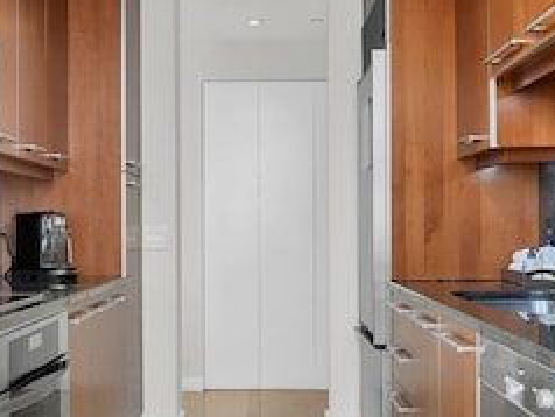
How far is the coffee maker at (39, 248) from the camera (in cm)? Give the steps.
Opposite edges: (43, 210), (43, 286)
Physical span ≈ 33.6 cm
Span in the image = 286 - 210 = 76 px
Focal length ≈ 820 px
Depth = focal length * physical span / span in the image = 820 * 33.6 / 76 = 362.5 cm
